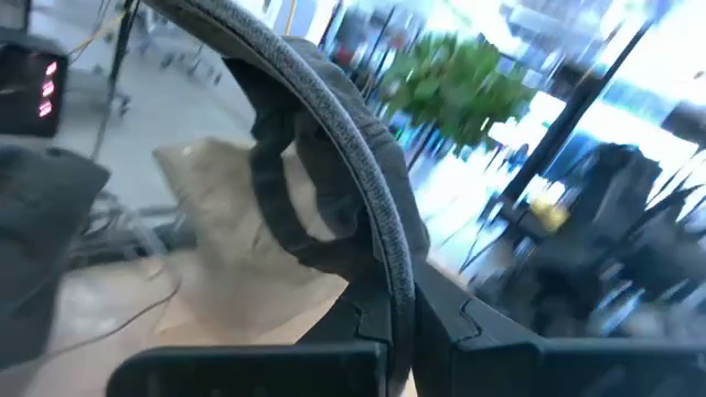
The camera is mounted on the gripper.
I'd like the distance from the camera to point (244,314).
roughly 428 millimetres
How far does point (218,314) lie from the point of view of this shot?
roughly 429 millimetres
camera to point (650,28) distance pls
roughly 2763 millimetres
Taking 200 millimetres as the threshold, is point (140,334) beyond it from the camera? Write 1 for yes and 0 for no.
1
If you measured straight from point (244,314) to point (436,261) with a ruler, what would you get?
roughly 543 millimetres
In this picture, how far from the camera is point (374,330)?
roughly 63 millimetres
